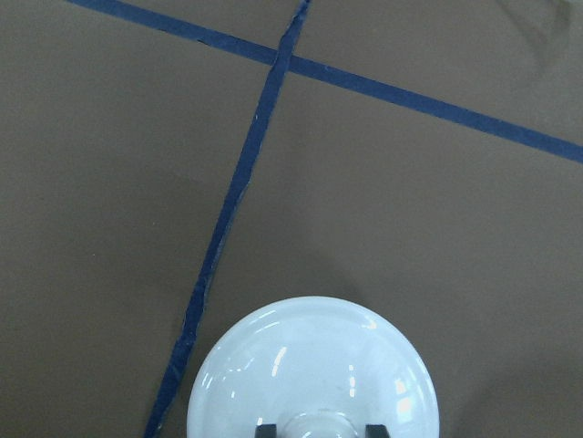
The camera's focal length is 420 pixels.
Input: Along the viewing direction, how far away is point (484, 110)? Use millimetres. Digits only.
Output: 244
Input: what depth is point (116, 373) at
Use millimetres. Digits only.
Output: 225
Input: Is distance camera to point (235, 162) smaller than 120 mm? Reply YES or NO.
Output: NO.
Input: Guess how far point (82, 344) is from the lens. Use millimetres. Digits only.
Output: 228
Input: distance camera point (368, 79)
Use millimetres. Digits only.
Output: 245
